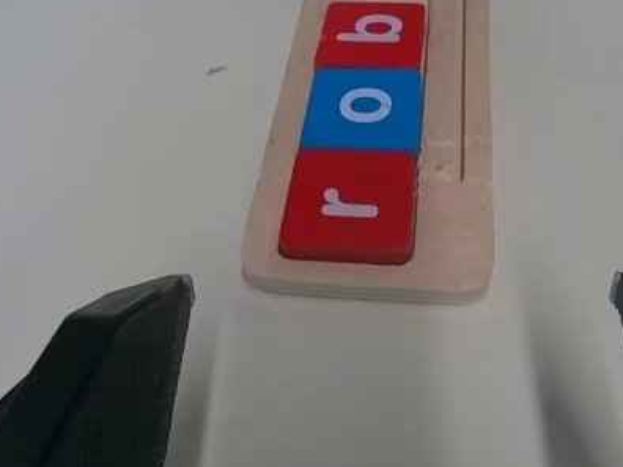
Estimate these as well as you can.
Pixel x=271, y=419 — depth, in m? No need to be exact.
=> About 0.13 meters.
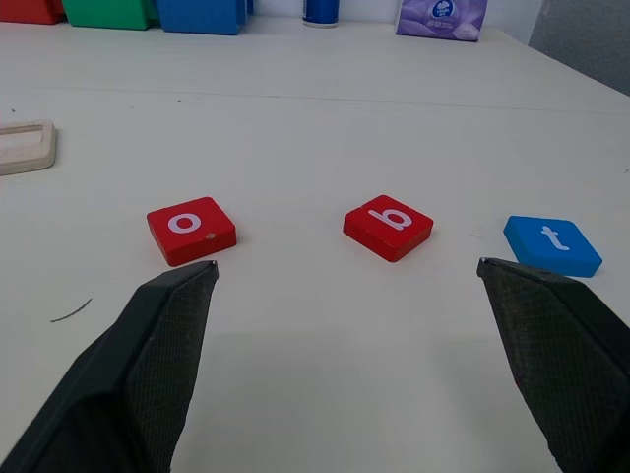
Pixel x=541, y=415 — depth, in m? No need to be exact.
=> About 0.08 meters.
